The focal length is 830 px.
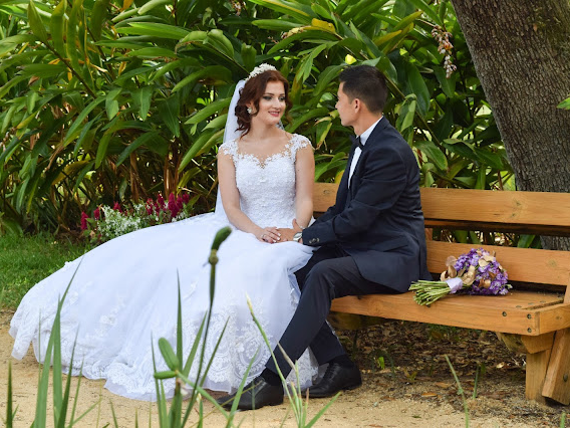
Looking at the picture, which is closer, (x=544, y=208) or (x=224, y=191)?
(x=544, y=208)

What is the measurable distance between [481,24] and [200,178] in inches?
122

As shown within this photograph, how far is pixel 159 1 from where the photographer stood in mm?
4858

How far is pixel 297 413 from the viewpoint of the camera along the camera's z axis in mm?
850

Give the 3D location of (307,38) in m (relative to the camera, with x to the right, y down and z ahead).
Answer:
(0.12, -0.96, 4.54)

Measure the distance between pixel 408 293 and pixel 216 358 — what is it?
32.3 inches

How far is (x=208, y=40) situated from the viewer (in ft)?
15.2

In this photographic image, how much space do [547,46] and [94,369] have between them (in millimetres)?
2465

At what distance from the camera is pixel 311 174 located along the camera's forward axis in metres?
4.14

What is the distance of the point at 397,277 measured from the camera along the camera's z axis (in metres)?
3.35

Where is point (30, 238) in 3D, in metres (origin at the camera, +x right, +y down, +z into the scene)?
(-2.20, 0.21, 7.14)

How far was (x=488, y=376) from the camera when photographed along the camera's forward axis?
3.57 meters

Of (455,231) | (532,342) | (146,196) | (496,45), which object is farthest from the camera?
(146,196)

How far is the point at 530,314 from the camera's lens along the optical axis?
115 inches

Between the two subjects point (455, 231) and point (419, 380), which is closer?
point (419, 380)

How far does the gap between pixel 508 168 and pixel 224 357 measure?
217cm

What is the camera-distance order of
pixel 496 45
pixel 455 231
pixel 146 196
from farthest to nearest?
pixel 146 196 → pixel 455 231 → pixel 496 45

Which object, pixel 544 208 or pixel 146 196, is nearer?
pixel 544 208

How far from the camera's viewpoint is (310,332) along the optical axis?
3.23 metres

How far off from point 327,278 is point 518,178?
1196 millimetres

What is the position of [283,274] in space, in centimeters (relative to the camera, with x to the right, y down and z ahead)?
(-1, 26, 350)

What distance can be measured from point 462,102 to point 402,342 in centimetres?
152

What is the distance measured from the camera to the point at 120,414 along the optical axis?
3173 mm
